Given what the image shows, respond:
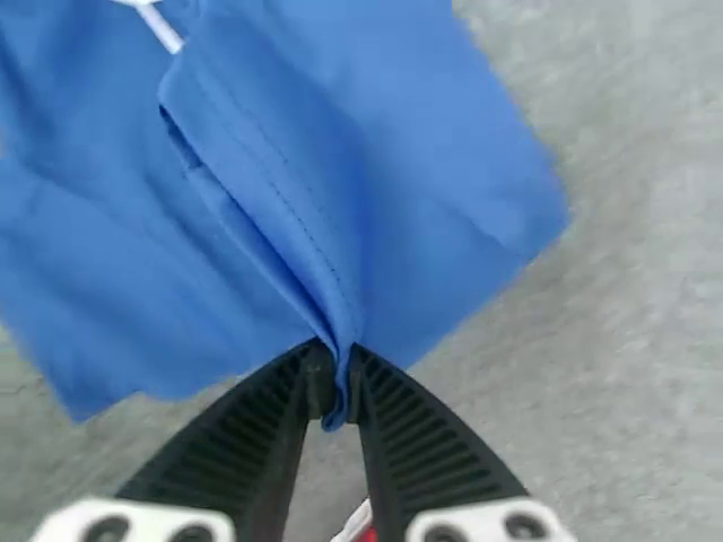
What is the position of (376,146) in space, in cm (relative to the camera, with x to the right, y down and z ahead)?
(0.2, -5.5, 22.2)

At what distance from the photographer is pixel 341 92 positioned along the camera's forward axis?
21.3 cm

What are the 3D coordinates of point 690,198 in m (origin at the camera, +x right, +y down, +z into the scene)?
(0.181, -0.042, 0.290)

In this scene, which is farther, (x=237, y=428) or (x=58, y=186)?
(x=58, y=186)

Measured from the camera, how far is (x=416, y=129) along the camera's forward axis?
0.733 feet

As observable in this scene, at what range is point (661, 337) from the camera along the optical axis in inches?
12.37

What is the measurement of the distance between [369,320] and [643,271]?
16.9cm

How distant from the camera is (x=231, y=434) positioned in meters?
0.095

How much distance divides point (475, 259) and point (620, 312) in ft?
0.382

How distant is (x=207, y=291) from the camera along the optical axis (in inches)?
8.98

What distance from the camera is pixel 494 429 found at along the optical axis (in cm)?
30.4

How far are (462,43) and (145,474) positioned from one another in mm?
208

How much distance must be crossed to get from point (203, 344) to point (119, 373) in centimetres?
4.0

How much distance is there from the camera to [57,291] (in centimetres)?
22.3

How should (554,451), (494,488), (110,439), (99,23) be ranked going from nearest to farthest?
1. (494,488)
2. (99,23)
3. (110,439)
4. (554,451)

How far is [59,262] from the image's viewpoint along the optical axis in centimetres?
21.8

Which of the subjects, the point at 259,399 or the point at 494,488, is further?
the point at 259,399

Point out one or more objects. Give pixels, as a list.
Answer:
- blue shirt (281, 191)
